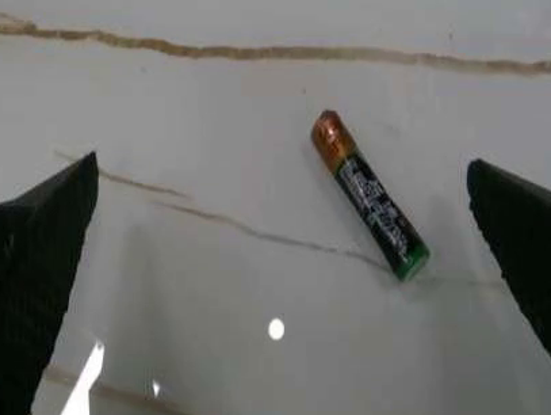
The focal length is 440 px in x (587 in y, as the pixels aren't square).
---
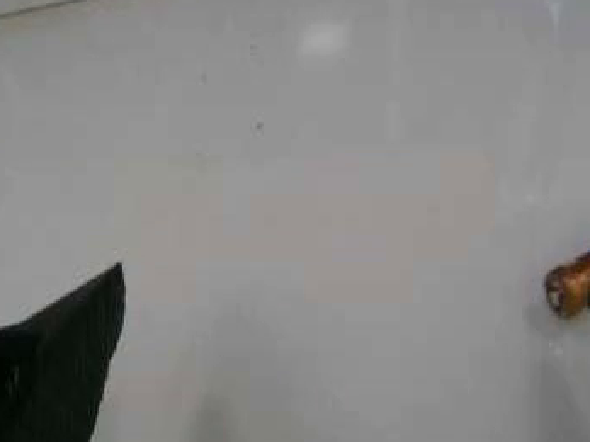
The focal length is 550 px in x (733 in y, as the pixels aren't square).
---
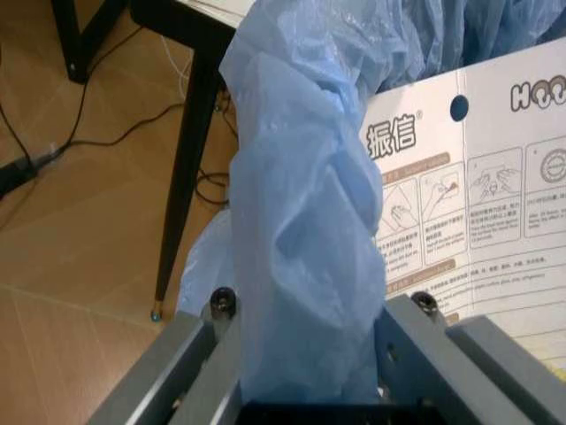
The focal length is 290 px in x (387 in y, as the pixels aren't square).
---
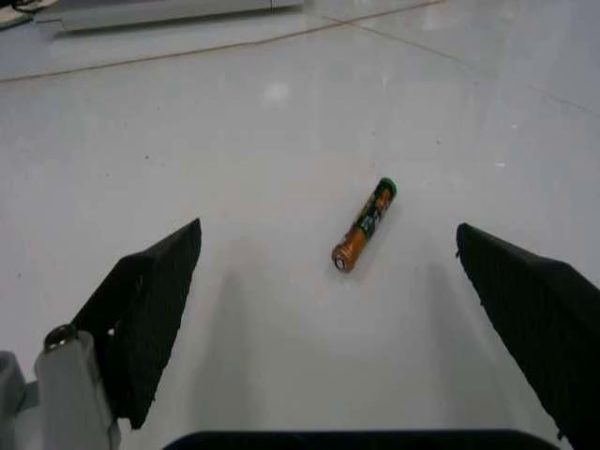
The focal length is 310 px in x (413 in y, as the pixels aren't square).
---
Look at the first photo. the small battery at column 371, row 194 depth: 5.1 in
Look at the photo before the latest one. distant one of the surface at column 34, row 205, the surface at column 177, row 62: the surface at column 177, row 62
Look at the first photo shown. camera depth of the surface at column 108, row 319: 4.9 in
